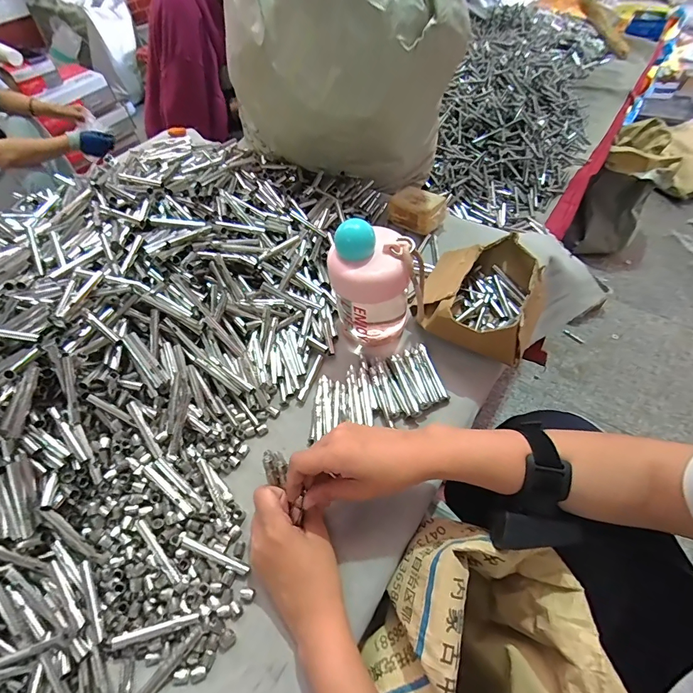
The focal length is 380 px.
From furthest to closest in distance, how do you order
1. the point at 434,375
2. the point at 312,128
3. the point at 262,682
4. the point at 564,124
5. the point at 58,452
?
the point at 564,124 > the point at 312,128 > the point at 434,375 > the point at 58,452 > the point at 262,682

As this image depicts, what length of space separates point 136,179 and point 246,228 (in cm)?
16.0

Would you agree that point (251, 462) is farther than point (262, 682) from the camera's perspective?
Yes

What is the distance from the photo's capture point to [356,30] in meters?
0.446

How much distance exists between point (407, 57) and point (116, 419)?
0.512 metres

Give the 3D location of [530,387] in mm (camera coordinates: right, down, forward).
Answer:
(568, 127, 1180)

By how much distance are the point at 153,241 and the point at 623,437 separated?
0.552 meters

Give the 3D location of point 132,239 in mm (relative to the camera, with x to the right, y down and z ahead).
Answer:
(-271, -135, 483)

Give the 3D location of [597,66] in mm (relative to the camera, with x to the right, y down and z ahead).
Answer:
(1111, -1236, 1690)

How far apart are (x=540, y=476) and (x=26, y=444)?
0.459 m

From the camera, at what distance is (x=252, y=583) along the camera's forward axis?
34.7cm

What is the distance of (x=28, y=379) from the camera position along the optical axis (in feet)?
1.185

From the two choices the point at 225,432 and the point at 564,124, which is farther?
the point at 564,124

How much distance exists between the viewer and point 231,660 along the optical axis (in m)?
0.315

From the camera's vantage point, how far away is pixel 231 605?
0.335 m

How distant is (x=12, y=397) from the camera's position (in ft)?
1.185

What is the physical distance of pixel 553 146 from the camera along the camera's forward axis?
3.667ft

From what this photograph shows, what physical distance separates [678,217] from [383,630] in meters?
2.173

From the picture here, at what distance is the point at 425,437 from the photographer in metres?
0.337

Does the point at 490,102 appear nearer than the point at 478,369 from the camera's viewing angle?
No

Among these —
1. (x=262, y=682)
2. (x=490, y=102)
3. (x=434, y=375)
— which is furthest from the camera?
(x=490, y=102)

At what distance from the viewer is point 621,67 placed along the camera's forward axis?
1.663 meters

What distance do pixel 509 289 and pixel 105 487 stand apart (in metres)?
0.530
